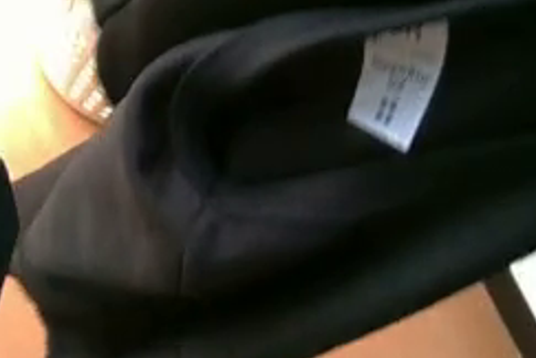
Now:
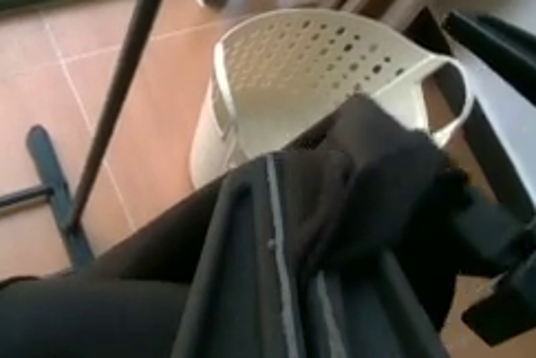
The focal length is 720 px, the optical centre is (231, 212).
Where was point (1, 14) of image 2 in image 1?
out of view
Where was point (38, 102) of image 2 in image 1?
out of view
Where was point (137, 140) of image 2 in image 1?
out of view
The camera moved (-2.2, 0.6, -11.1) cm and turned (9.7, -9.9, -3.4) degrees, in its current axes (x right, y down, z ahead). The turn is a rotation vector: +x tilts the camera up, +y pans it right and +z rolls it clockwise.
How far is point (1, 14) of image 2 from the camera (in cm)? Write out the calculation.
Same point in image 1: out of view, so can't triangulate
Depth ≈ 141.3 cm
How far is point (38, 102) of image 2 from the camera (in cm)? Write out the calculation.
Same point in image 1: out of view, so can't triangulate
Depth ≈ 138.3 cm
